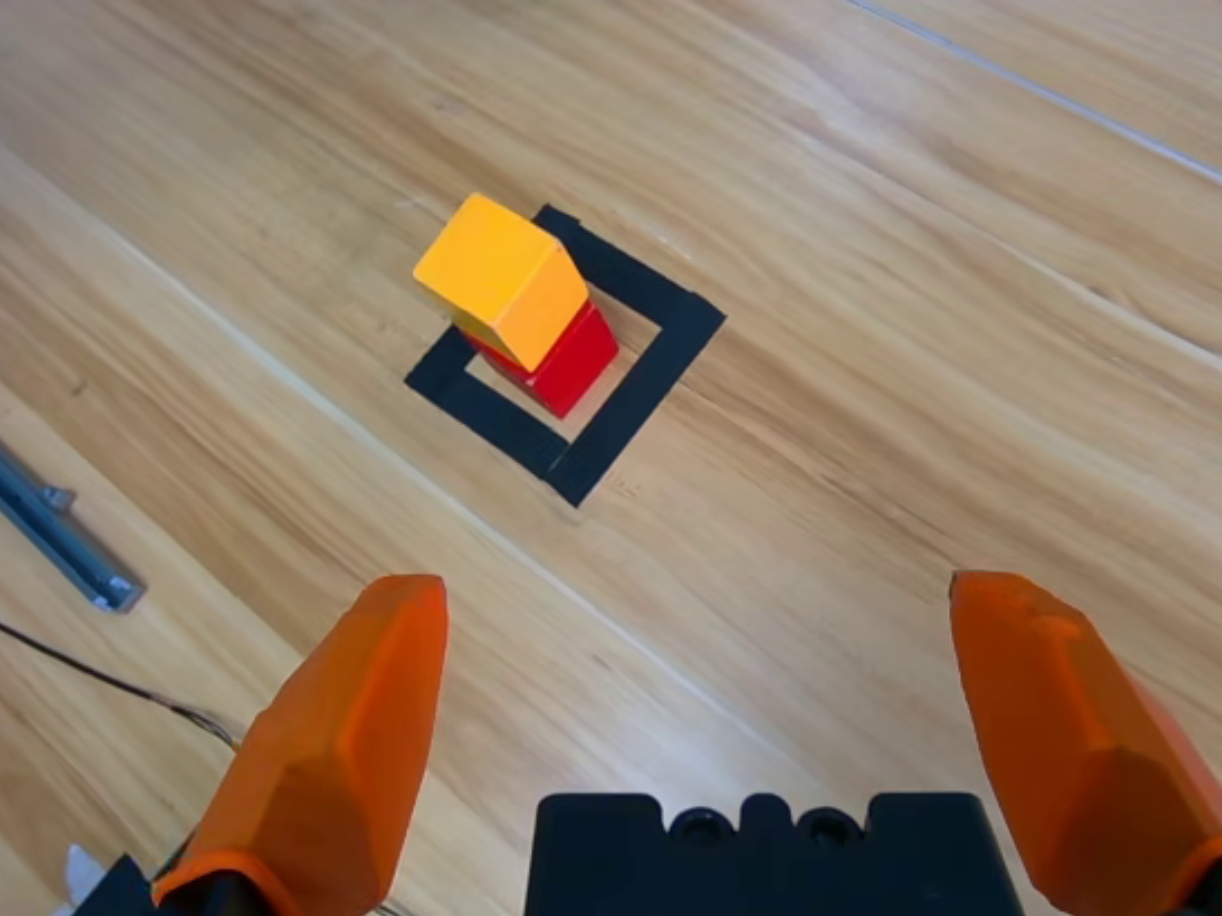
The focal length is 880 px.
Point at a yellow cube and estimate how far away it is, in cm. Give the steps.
Location: (503, 278)
Edges: (441, 235), (566, 325)
Apparent size = √((566 − 441)² + (325 − 235)²) = 154 px
Real size ≈ 5.3 cm
Distance from the camera = focal length × real size / apparent size = 880 × 5.3 / 154 = 30.3 cm
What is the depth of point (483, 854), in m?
0.337
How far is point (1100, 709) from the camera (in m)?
0.105
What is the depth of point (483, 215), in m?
0.304
